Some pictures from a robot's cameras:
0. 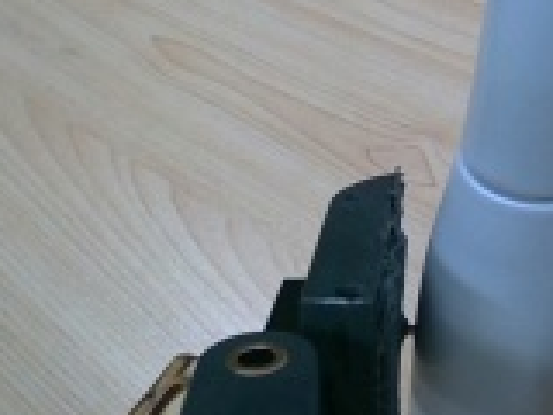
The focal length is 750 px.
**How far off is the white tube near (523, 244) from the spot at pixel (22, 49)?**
Somewhere around 0.324m.

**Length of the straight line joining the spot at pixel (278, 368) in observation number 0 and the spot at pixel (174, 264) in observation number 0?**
About 0.199m, straight-line.

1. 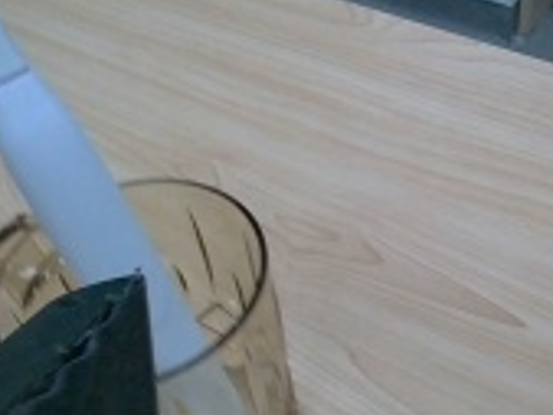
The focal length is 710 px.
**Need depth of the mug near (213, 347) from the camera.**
Around 0.181m.

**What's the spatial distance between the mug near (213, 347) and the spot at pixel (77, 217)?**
Around 0.051m, point to point.

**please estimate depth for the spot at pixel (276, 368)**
Depth: 0.218m.

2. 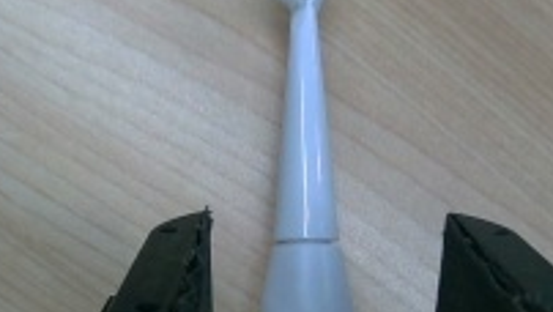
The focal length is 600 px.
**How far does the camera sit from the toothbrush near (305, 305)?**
Estimated at 0.133m.

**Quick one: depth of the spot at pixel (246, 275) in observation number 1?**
Maybe 0.242m.

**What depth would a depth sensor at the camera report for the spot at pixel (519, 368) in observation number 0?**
0.087m.

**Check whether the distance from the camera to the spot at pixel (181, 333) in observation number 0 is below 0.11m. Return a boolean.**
false

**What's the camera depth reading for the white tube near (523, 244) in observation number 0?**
It's 0.080m away.

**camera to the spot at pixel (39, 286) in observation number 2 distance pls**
About 0.144m from the camera.

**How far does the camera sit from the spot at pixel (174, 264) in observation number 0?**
Approximately 0.267m.

